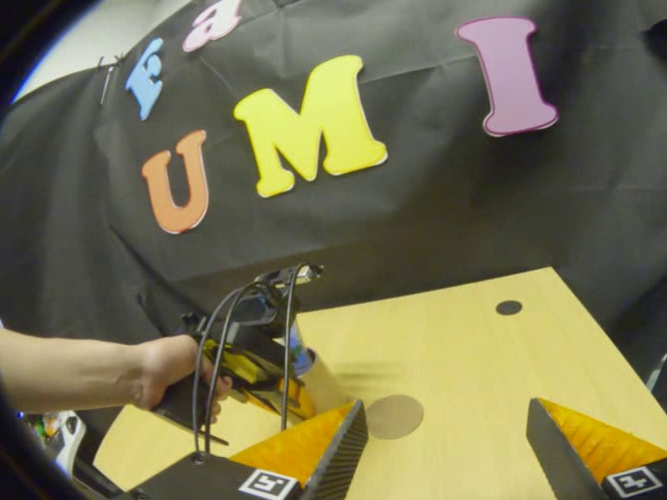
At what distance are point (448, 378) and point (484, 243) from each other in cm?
38.8

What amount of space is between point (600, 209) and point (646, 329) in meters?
0.477

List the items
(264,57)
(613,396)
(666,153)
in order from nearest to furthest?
(613,396)
(666,153)
(264,57)

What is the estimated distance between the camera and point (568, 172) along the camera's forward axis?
0.561 metres

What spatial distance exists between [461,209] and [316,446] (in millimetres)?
704

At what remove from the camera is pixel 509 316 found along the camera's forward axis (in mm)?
600

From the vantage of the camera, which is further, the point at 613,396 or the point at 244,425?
the point at 244,425

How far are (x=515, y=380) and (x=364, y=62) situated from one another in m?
0.845

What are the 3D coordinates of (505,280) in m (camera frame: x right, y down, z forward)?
(0.432, 0.087, 0.725)

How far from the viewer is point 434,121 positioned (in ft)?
2.118

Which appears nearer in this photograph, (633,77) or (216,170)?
(633,77)

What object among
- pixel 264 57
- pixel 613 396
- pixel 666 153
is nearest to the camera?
pixel 613 396

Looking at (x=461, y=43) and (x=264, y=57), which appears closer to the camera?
(x=461, y=43)

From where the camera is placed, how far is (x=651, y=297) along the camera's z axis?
551 mm

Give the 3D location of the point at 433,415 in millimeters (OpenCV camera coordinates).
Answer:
(147, 318, 455)

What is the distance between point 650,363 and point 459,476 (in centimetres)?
84.8

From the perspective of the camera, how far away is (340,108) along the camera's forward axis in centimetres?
71.7

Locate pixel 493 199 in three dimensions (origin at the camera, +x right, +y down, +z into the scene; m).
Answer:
(0.363, -0.138, 0.664)

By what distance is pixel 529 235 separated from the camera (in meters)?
0.662

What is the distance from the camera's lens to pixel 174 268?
1.000m

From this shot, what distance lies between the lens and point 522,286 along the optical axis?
2.201ft

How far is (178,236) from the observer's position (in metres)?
0.973

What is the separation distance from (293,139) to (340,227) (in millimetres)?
293
